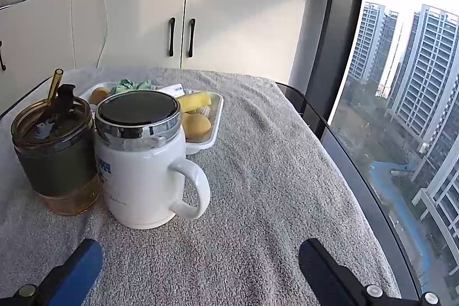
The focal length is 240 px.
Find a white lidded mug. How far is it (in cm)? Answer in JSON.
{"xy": [145, 166], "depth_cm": 18.9}
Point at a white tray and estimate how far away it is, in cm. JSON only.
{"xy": [218, 119], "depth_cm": 37.1}
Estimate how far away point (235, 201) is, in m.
0.282
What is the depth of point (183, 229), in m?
0.244
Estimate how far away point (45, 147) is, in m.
0.173
